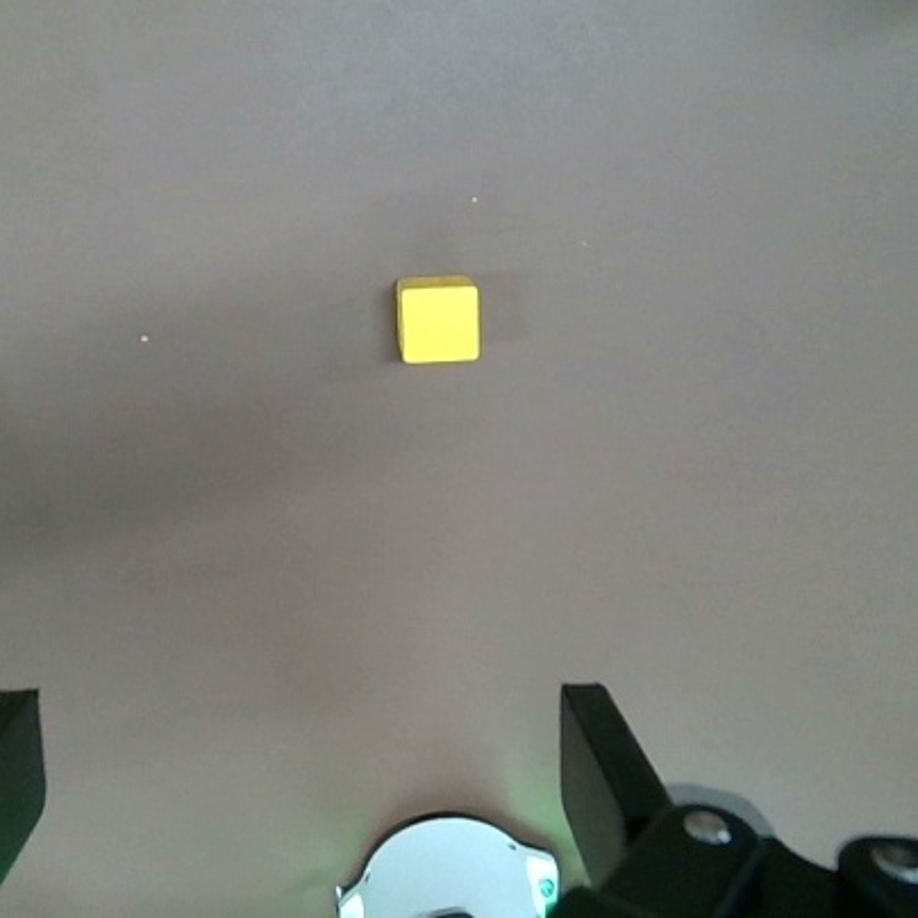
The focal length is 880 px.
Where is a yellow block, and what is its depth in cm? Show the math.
Pixel: (437, 310)
Edges: (436, 278), (440, 362)
Apparent size = √((440 − 436)² + (362 − 278)²) = 84 px
True size ≈ 5.5 cm
Distance from the camera = focal length × true size ÷ apparent size = 880 × 5.5 ÷ 84 = 57.6 cm
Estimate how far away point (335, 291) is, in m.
0.613
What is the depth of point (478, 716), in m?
0.709
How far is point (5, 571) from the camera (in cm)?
66.6
